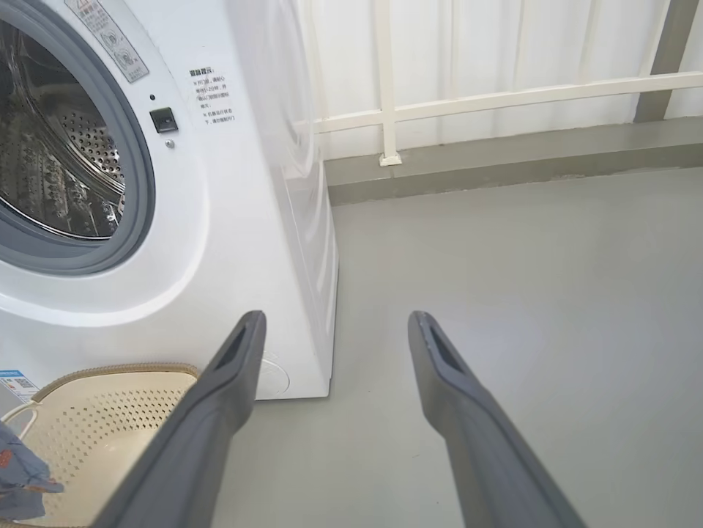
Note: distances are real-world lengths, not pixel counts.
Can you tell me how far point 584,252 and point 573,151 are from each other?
45.7 cm

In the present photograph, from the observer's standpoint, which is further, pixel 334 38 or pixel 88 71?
pixel 334 38

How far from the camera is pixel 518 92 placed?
104.7 centimetres

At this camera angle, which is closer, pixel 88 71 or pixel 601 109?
pixel 88 71

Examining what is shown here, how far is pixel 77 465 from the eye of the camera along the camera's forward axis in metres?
0.503

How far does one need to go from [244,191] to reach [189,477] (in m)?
0.329

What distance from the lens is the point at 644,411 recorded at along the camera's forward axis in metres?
0.508

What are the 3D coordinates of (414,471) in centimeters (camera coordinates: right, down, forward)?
(8.2, 27.2, 48.0)

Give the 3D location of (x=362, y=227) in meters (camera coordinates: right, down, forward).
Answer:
(0.029, -0.102, 1.015)

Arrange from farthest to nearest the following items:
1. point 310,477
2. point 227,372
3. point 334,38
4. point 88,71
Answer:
point 334,38
point 310,477
point 88,71
point 227,372

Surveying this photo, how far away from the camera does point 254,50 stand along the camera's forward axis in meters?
0.319

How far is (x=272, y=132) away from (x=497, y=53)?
924 mm

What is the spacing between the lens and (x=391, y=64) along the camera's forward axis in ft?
3.201

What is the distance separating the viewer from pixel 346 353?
65.2 cm

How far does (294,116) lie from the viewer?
0.466m

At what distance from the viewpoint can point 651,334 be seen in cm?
60.9

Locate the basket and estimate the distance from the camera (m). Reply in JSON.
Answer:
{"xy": [98, 426], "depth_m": 0.540}

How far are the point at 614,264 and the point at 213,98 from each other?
804mm
